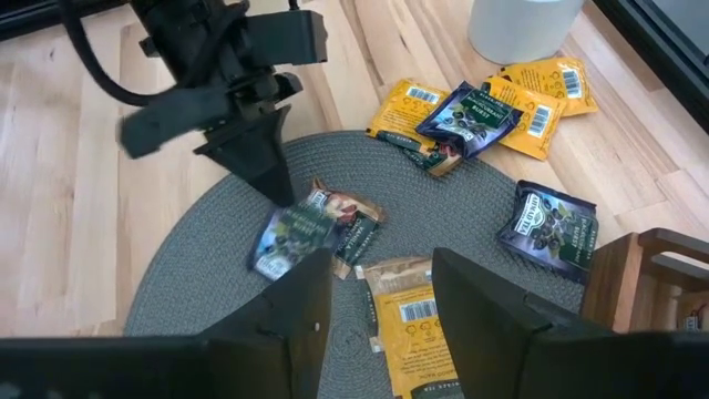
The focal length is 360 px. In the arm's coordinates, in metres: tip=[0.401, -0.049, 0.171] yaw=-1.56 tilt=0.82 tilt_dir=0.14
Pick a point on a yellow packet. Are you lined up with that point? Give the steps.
Yellow packet: pixel (408, 321)
Spot straight below the gripper: (397, 328)
Error right in the image ≈ 0.008 m
Error up in the image ≈ 0.004 m
Image right, in the arm's axes = (cos(yaw), sin(yaw)) = (cos(-1.56), sin(-1.56)) = (0.011, -1.000)
Image up, in the arm's axes = (-sin(yaw), cos(yaw)) = (1.000, 0.011)
Move = error right × image right + error up × image up = 0.008 × (0.011, -1.000) + 0.004 × (1.000, 0.011) = (0.004, -0.008) m
Goal = tip + move = (0.401, -0.049) + (0.004, -0.008) = (0.405, -0.057) m
Length of the move = √(0.004² + (-0.008)²) = 0.009 m
Lined up (within 0.02 m)? 0.009 < 0.02, so yes
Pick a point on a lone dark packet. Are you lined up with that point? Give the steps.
Lone dark packet: pixel (548, 226)
Spot straight below the gripper: (397, 328)
Error right in the image ≈ 0.116 m
Error up in the image ≈ 0.070 m
Image right, in the arm's axes = (cos(yaw), sin(yaw)) = (cos(-1.56), sin(-1.56)) = (0.011, -1.000)
Image up, in the arm's axes = (-sin(yaw), cos(yaw)) = (1.000, 0.011)
Move = error right × image right + error up × image up = 0.116 × (0.011, -1.000) + 0.070 × (1.000, 0.011) = (0.071, -0.115) m
Goal = tip + move = (0.401, -0.049) + (0.071, -0.115) = (0.472, -0.164) m
Length of the move = √(0.071² + (-0.115)²) = 0.135 m
Lined up (within 0.02 m)? 0.135 ≥ 0.02, so no
